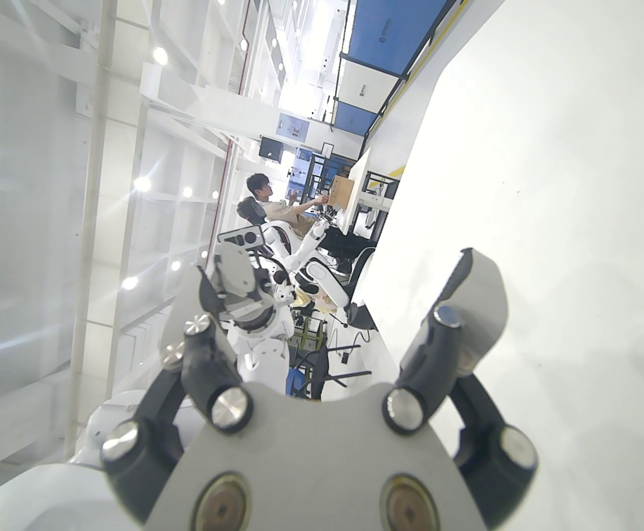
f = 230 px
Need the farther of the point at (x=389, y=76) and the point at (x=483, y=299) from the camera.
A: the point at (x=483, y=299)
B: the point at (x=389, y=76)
B
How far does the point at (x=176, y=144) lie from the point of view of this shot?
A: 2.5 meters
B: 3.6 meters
B
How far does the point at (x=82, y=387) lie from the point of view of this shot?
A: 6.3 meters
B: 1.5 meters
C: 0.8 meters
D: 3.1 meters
D
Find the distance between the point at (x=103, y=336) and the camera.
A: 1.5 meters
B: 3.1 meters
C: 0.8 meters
B
